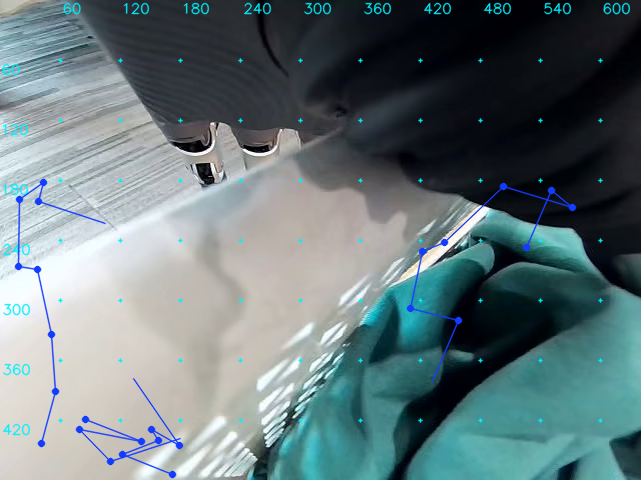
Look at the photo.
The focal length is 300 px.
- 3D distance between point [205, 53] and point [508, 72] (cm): 6.0
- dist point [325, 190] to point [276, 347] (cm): 3.6
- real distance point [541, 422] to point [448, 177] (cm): 6.8
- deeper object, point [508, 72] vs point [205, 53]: point [205, 53]
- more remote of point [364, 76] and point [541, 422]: point [541, 422]
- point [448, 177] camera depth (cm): 6.1
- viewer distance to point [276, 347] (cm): 6.8
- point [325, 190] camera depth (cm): 6.1
